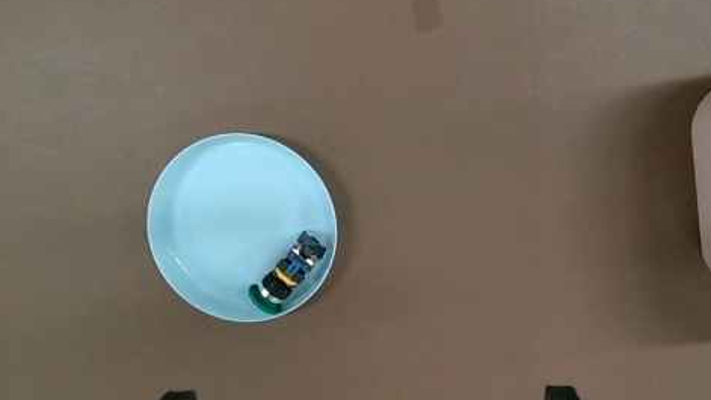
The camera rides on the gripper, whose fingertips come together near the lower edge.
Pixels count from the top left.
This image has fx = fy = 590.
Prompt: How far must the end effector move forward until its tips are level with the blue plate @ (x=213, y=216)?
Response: About 409 mm along the axis.

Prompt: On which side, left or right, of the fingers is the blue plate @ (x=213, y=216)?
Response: Left, that's it.

